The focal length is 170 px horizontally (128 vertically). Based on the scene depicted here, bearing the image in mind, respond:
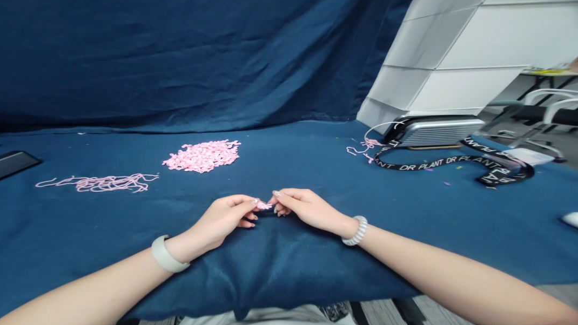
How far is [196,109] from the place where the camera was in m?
0.58

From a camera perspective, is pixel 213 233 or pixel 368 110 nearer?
pixel 213 233

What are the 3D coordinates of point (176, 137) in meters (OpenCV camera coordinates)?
(-0.412, -0.121, 0.567)

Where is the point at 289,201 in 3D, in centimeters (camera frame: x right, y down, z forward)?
(0.0, 8.0, 26.5)

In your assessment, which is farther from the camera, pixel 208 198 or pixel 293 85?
pixel 293 85

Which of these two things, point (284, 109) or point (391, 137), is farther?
point (284, 109)

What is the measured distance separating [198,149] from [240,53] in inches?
15.60

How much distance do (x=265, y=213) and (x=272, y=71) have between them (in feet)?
1.82

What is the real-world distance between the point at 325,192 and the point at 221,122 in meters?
0.49

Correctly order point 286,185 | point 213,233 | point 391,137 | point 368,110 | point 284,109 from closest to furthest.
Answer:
point 213,233
point 286,185
point 391,137
point 284,109
point 368,110

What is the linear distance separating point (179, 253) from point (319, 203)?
20.3 centimetres

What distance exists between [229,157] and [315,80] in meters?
0.46

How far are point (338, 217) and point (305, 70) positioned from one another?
56.2 cm

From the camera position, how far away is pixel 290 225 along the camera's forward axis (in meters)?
0.29

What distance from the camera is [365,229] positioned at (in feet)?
0.80

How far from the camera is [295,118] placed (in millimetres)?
714

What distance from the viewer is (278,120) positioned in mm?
675

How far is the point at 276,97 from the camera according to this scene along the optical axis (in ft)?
1.91

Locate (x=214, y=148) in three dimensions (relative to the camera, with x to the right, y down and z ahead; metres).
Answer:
(-0.222, -0.057, 0.476)

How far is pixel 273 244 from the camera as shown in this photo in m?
0.26

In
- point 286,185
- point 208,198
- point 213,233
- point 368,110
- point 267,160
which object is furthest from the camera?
point 368,110

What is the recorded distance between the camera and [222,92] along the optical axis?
1.811ft

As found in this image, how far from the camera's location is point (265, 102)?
589 mm
